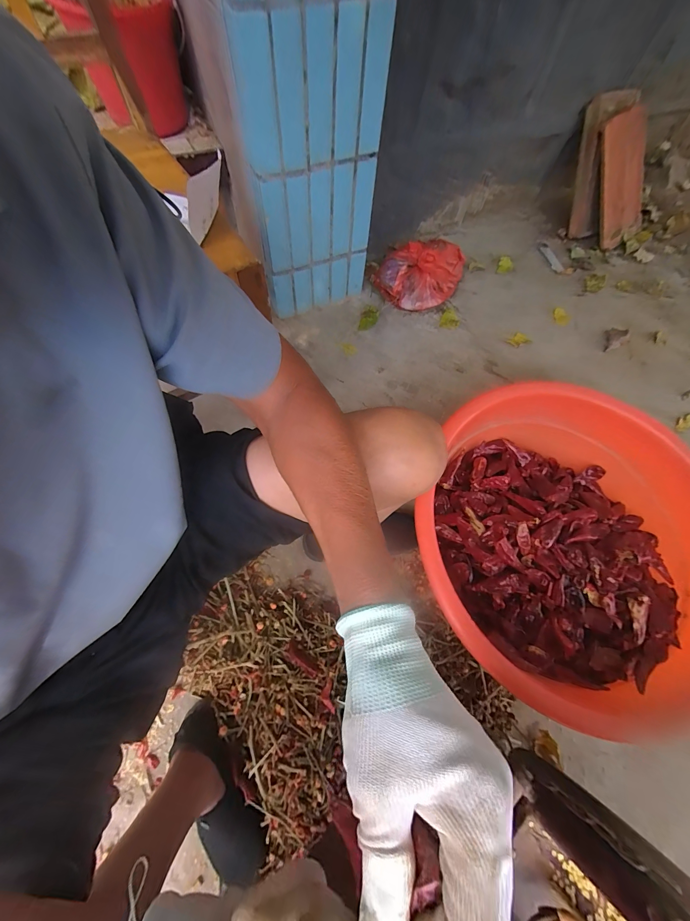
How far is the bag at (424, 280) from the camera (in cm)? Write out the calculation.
Edges: (373, 275), (462, 275)
Real size ≈ 27.5 cm
Size in the image = 462 − 373 = 89 px
Focal length ≈ 320 px
Distance = focal length × real size ÷ size in the image = 320 × 27.5 ÷ 89 = 98.9 cm
